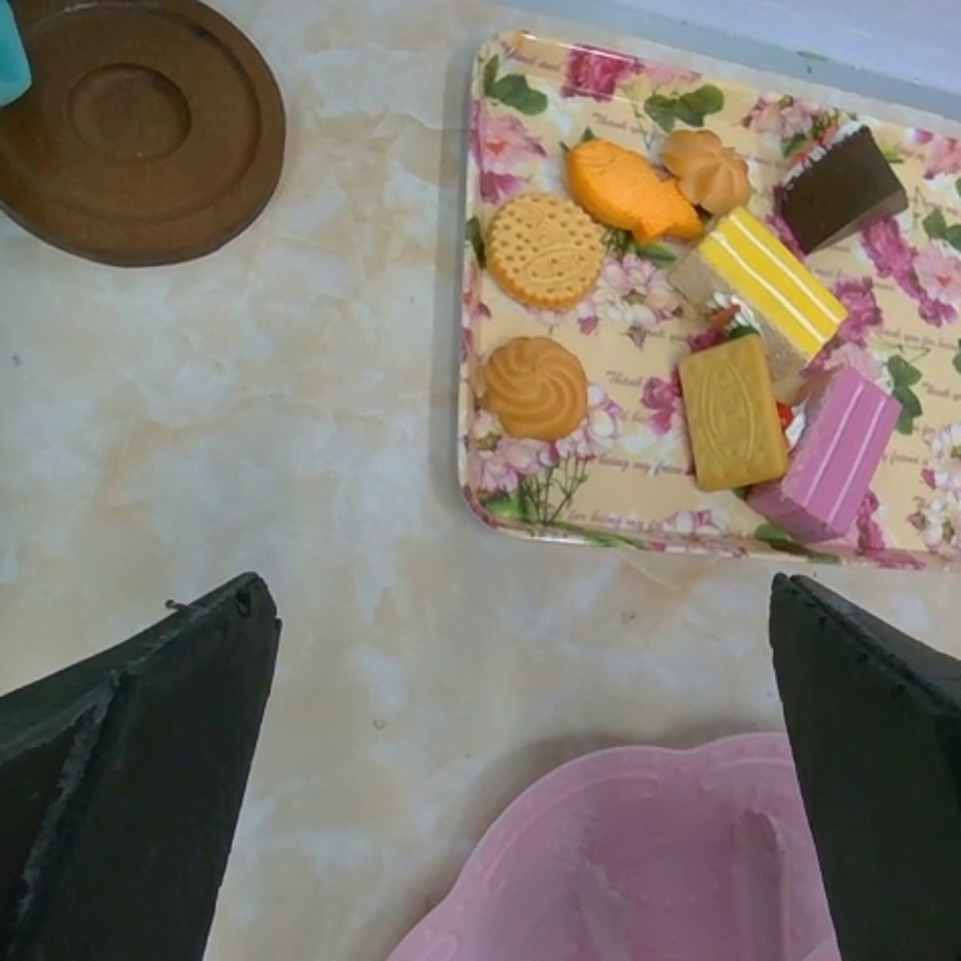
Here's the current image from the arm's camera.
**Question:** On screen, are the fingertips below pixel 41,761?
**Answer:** no

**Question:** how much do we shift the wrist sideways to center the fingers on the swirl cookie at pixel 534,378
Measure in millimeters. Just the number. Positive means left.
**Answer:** -4

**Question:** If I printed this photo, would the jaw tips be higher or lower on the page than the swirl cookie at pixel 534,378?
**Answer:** lower

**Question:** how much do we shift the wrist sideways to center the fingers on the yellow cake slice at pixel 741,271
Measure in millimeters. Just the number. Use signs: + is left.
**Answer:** -87

